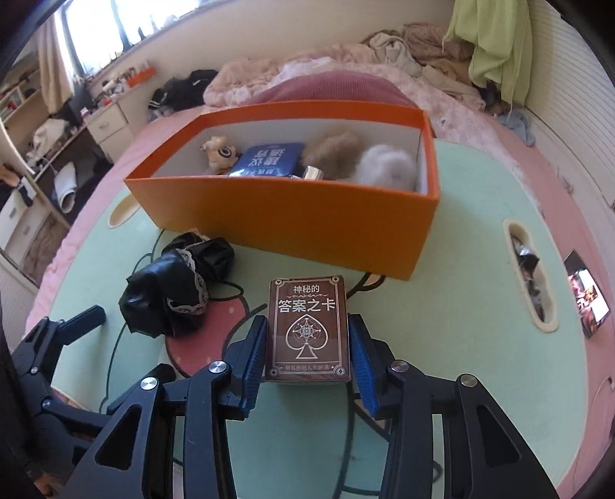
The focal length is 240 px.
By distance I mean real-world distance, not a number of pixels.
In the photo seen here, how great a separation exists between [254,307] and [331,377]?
82 mm

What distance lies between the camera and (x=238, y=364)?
0.07 meters

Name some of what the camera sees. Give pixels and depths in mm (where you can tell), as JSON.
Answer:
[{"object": "blue packet", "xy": [265, 159]}, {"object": "brown card box", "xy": [308, 330], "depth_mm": 105}, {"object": "small plush toy", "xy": [219, 152], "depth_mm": 241}, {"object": "phone", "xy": [588, 299]}, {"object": "orange box", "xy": [292, 215], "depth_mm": 138}]

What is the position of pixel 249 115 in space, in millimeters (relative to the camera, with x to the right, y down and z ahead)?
(-66, -170, 226)

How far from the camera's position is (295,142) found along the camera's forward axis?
0.762 ft

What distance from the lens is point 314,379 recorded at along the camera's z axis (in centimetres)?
9.3

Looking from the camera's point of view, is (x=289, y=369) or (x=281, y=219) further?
(x=281, y=219)

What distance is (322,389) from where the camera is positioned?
119mm

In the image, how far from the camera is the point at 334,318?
4.22 inches

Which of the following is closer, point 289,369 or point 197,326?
point 289,369

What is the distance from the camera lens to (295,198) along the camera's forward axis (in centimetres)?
12.5

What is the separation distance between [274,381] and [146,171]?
23.3cm

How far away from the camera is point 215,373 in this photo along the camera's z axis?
0.07 metres

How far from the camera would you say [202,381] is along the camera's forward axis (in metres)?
0.06

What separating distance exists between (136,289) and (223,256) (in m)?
0.07

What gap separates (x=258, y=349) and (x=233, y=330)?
2.65 inches

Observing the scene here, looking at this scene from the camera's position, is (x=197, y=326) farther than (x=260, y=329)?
Yes

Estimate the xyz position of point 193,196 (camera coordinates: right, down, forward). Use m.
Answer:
(-0.084, -0.049, 0.155)
